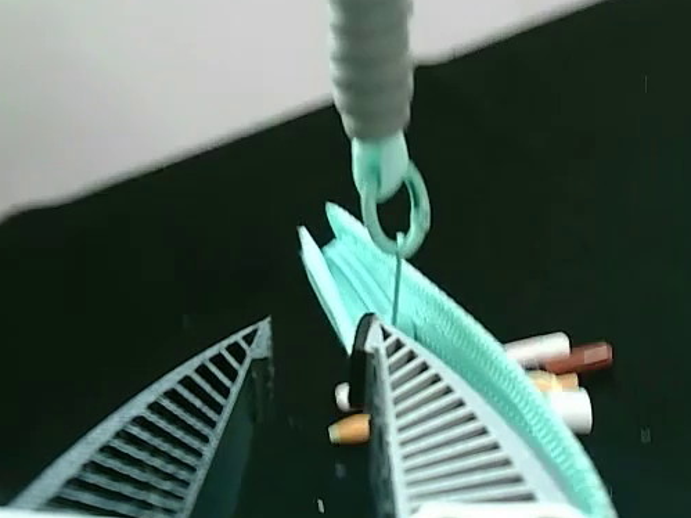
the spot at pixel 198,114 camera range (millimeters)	577
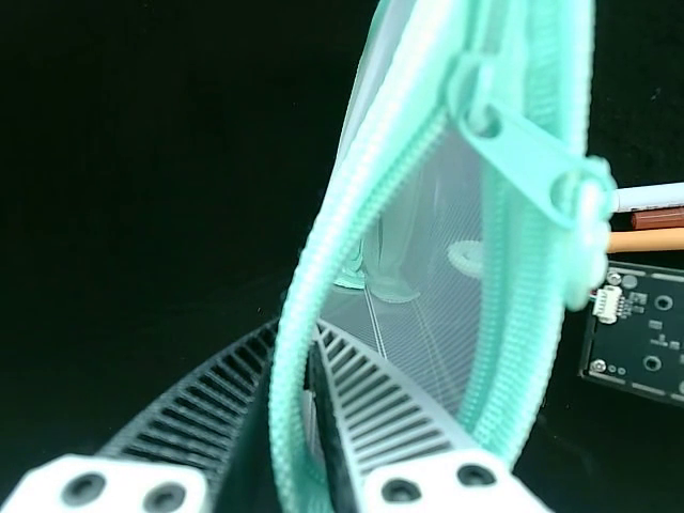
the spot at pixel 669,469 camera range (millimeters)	240
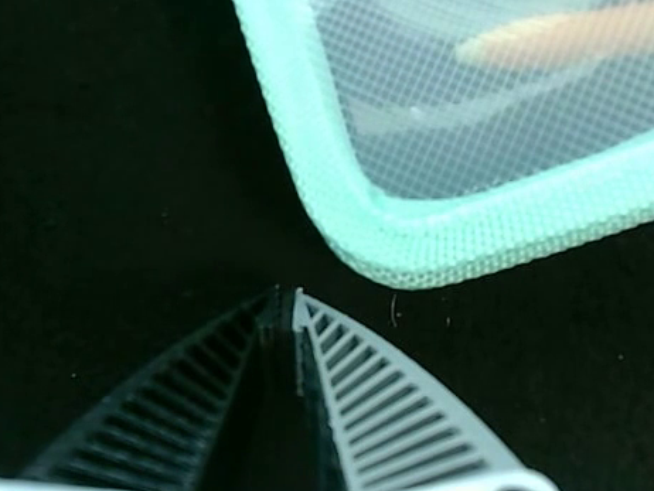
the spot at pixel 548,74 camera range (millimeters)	143
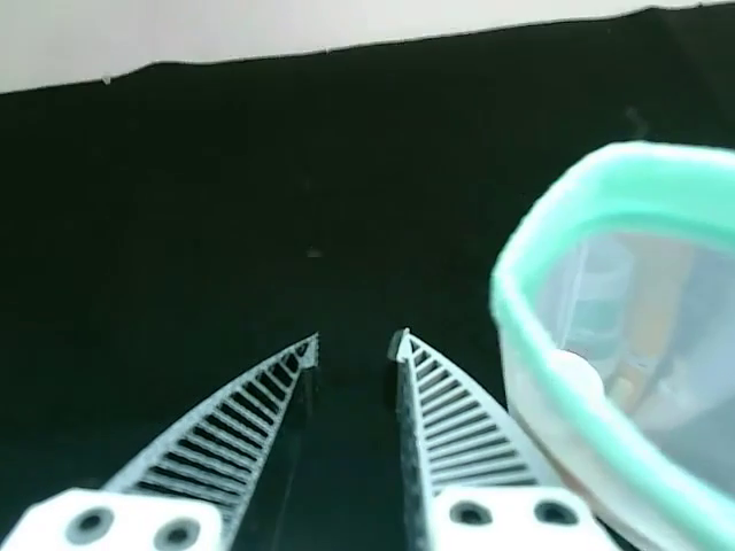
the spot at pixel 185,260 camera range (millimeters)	306
